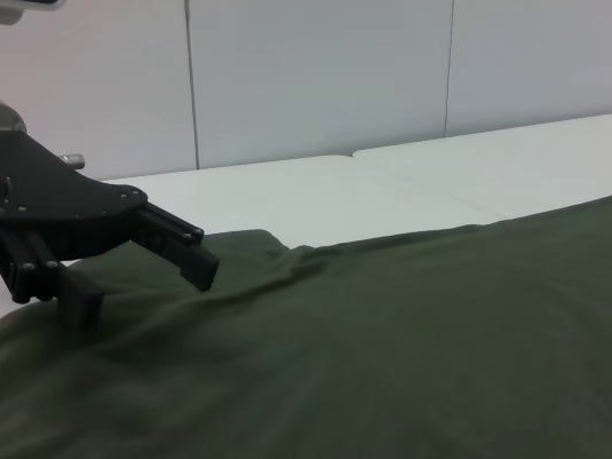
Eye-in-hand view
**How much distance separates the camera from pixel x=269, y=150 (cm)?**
It's 92.2 cm away.

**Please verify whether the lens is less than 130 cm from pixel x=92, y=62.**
yep

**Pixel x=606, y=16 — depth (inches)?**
About 43.9 in.

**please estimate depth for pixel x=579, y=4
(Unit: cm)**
That's 108.2 cm.

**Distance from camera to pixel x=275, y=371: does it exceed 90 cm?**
nope

